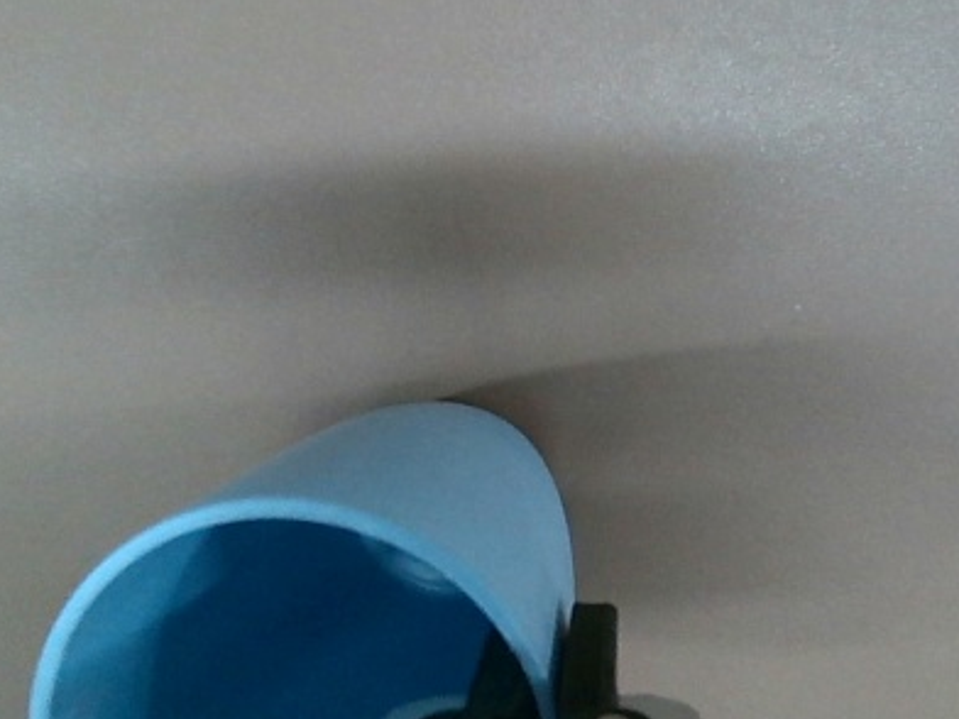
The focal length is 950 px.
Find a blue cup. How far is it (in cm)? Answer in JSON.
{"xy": [326, 602], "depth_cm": 21.2}
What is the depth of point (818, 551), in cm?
23.6
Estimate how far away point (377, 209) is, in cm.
22.7
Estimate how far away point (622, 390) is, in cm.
23.3
